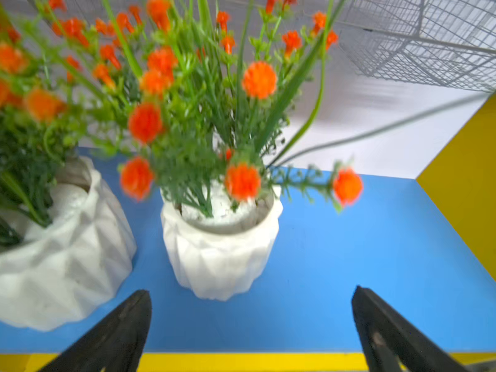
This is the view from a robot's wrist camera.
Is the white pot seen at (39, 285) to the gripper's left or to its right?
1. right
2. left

2.

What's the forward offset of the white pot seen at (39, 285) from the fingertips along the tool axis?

1.6 cm

